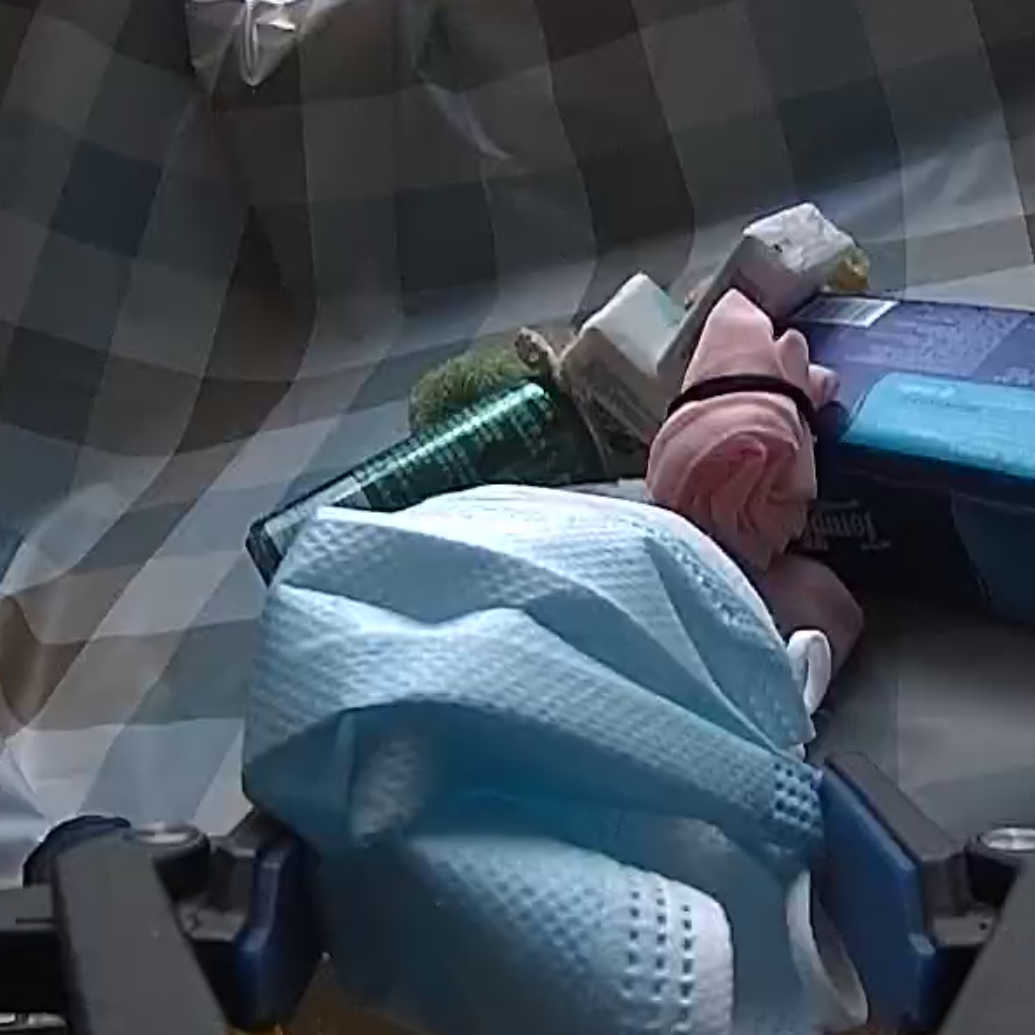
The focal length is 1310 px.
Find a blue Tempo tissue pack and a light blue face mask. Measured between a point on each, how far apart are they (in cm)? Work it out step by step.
Blue Tempo tissue pack: pixel (1009, 466), depth ≈ 35.4 cm
Light blue face mask: pixel (525, 717), depth ≈ 11.2 cm
Gap across the image ≈ 12.4 cm
Depth gap = 35.4 − 11.2 = 24.2 cm
Distance = √(gap across the image² + depth gap²) = √(12.4² + 24.2²) = 27.2 cm
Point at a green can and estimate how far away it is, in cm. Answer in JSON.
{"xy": [525, 434], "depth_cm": 51.2}
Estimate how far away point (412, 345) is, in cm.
76.8
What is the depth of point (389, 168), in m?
0.785
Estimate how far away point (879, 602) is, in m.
0.414
